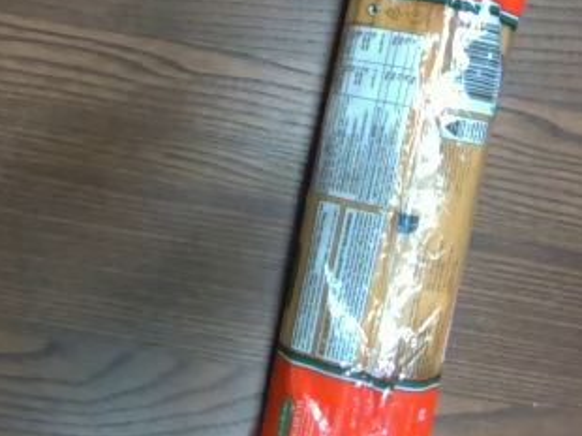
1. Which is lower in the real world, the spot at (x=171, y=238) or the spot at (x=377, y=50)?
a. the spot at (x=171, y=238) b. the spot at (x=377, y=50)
a
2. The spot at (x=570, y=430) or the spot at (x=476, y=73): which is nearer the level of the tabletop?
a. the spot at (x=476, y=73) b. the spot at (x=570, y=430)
b
